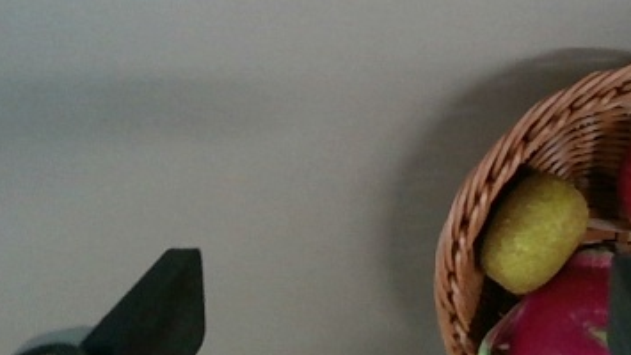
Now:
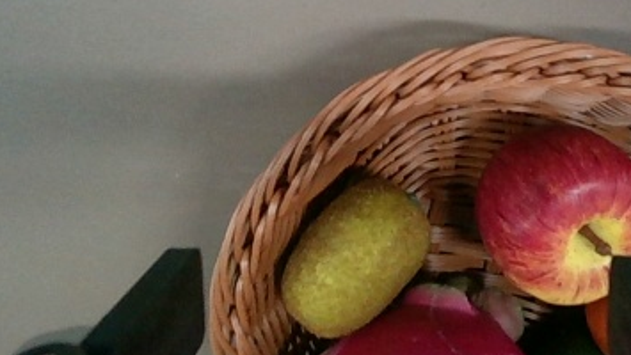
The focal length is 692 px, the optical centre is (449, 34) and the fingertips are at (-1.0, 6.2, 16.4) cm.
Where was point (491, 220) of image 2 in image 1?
out of view
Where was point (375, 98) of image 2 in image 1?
[555, 112]
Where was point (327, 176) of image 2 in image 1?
[513, 172]
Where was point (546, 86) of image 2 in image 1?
out of view
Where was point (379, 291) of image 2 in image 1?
[562, 254]
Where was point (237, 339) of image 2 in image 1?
[455, 298]
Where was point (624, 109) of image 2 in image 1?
out of view
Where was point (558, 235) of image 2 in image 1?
out of view
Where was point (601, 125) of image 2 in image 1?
out of view
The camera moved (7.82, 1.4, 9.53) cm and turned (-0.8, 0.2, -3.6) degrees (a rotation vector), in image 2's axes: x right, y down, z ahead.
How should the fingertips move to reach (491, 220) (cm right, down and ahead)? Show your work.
Match in image 1: out of view, so can't triangulate
Depth by eye ≈ 27.5 cm
Right of the camera = (x − centre x) × depth ÷ focal length = (491 − 449) × 27.5 ÷ 692 = 1.7 cm
Down from the camera = (y − centre y) × depth ÷ focal length = (220 − 34) × 27.5 ÷ 692 = 7.4 cm
Offset = (right, down, depth) − fingertips = (1.7, 7.4, 27.5) − (-1.0, 6.2, 16.4) = (2.7, 1.2, 11.1) cm
Would the fingertips close on that exact spot? no
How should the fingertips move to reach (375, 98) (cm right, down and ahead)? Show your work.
Match in image 1: (555, 112)
Lens distortion: small
Without the rotation = (555, 112) rotated by (0.8, -0.2, 3.6) degrees = (548, 109)
Shift in x = 548 − 375 = 173 px
Pixels from centre = 548 − 449 = 99 px
Depth = (focal length × move right − pixels from centre × move ahead) ÷ shift = (692 × 7.82 − 99 × 9.53) ÷ 173 = (5411.44 − 943.47) ÷ 173 = 4467.97 ÷ 173 = 25.8 cm
Right of the camera = (x − centre x) × depth ÷ focal length = (375 − 449) × 25.8 ÷ 692 = -2.8 cm
Down from the camera = (y − centre y) × depth ÷ focal length = (98 − 34) × 25.8 ÷ 692 = 2.4 cm
Offset = (right, down, depth) − fingertips = (-2.8, 2.4, 25.8) − (-1.0, 6.2, 16.4) = (-1.8, -3.8, 9.4) cm
Would the fingertips close on that exact spot? no
